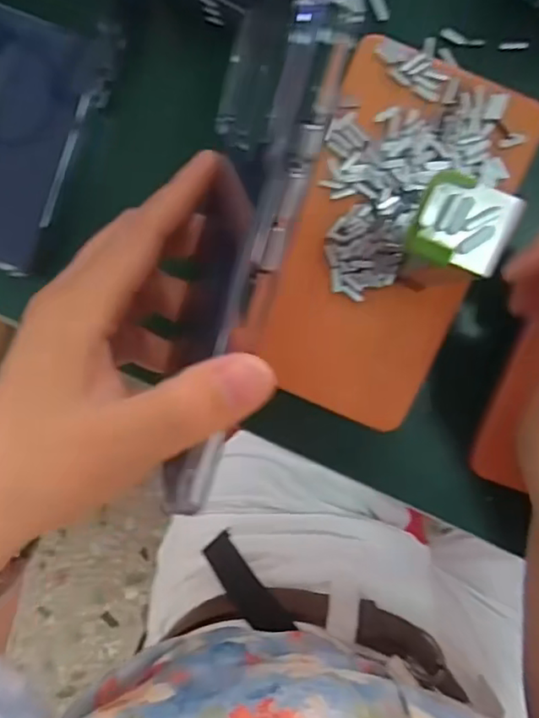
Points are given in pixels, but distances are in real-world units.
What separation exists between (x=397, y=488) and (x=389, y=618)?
11.2 centimetres

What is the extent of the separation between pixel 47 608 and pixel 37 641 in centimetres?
7.1

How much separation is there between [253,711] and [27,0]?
0.338m

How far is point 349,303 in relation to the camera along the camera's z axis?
0.313 metres

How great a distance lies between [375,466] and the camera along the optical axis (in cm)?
34.2

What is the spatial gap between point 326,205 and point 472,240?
0.401ft

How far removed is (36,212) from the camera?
0.312 metres

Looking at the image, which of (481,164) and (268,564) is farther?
(268,564)

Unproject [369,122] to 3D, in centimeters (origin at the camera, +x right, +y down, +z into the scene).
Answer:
(4.8, -11.4, 30.4)

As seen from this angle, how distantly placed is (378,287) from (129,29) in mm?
180

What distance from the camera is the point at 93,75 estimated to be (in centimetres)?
30.6

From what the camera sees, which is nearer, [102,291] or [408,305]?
[102,291]

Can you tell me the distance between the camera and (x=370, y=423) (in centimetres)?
31.6

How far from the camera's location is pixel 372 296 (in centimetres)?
31.1

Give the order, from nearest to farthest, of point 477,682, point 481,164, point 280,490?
point 481,164, point 477,682, point 280,490

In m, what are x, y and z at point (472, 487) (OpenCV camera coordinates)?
(0.111, 0.071, 0.337)

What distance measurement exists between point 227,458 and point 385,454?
0.195m

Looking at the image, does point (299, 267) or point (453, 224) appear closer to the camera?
point (453, 224)

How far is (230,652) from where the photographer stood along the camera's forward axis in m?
0.285

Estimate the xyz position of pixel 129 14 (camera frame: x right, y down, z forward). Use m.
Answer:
(-0.070, -0.173, 0.314)

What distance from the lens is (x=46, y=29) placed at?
30.4 cm

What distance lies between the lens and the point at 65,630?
1095 millimetres

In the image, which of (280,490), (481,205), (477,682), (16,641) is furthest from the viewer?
(16,641)
